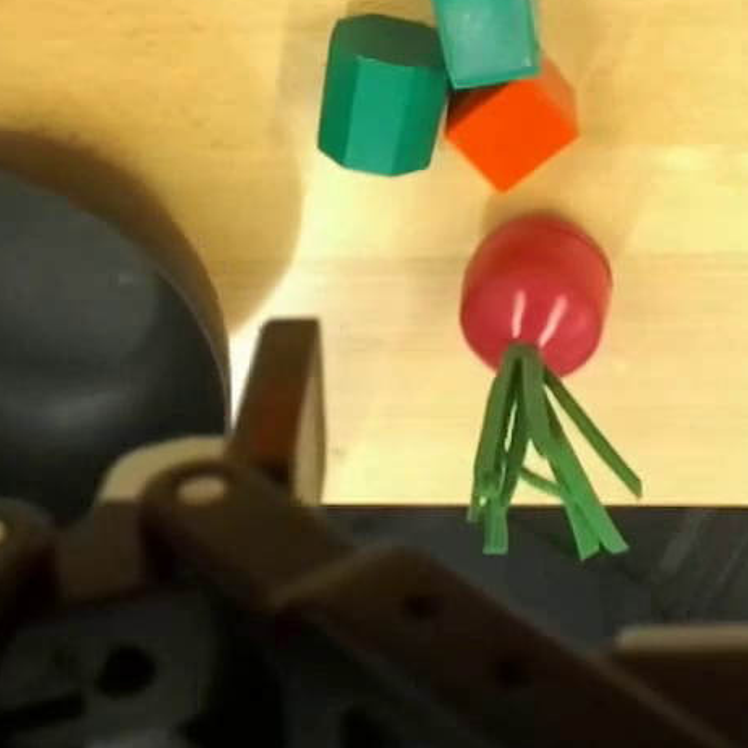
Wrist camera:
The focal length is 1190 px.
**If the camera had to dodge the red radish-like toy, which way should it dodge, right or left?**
Left.

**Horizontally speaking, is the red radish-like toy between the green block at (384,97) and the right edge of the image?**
Yes.

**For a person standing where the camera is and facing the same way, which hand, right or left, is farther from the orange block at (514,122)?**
Left.

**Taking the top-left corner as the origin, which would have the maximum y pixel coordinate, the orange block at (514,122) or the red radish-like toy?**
The red radish-like toy.

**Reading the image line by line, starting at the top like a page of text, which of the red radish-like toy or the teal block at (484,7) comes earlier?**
The teal block.

